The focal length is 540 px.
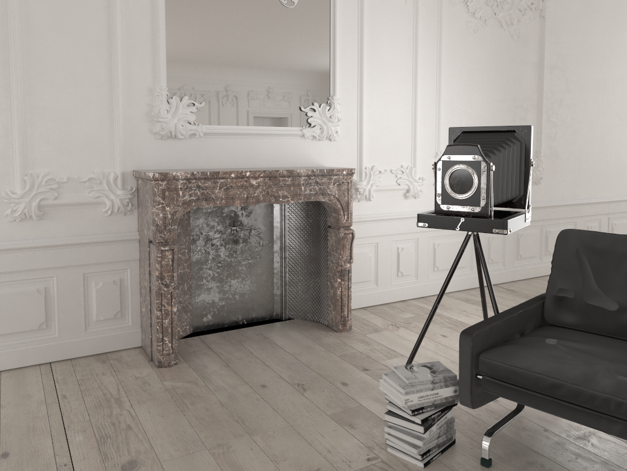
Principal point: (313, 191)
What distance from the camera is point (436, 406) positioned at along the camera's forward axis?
2427 millimetres

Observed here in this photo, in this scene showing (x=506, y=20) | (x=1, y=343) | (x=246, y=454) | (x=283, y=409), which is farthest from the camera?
(x=506, y=20)

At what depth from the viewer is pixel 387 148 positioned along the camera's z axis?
477cm

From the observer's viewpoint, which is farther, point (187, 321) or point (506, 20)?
point (506, 20)

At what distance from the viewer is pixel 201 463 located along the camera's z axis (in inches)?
94.0

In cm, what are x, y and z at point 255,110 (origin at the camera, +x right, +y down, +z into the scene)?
(-44, -62, 413)

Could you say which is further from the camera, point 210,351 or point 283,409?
point 210,351

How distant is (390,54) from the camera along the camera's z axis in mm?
4715

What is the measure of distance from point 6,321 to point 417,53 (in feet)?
12.4

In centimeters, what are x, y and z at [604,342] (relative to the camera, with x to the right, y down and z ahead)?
(133, 69, 247)

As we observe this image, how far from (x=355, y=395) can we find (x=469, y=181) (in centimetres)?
135

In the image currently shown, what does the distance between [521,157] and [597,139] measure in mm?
3691

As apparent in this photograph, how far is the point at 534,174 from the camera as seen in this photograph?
5687 millimetres

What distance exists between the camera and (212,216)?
13.5 ft

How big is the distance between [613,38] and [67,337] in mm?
6402

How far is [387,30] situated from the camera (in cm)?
468

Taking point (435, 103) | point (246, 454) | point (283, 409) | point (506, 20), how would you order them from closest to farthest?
point (246, 454)
point (283, 409)
point (435, 103)
point (506, 20)

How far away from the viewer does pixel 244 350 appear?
3737mm

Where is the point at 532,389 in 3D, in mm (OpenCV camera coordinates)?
(870, 784, 2151)

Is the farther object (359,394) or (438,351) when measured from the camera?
(438,351)

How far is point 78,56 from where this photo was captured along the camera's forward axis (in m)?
3.49

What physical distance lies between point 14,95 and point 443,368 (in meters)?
2.92

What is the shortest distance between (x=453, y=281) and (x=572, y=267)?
252 cm
